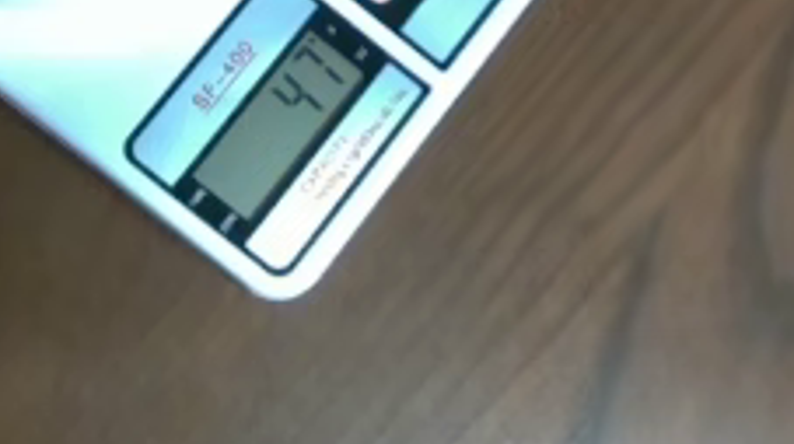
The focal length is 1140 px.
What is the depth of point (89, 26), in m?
0.302
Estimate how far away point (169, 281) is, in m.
0.314
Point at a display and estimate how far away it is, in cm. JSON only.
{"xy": [288, 117], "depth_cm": 30.6}
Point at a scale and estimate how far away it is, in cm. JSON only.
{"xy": [232, 12], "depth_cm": 30.7}
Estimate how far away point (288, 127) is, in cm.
30.6
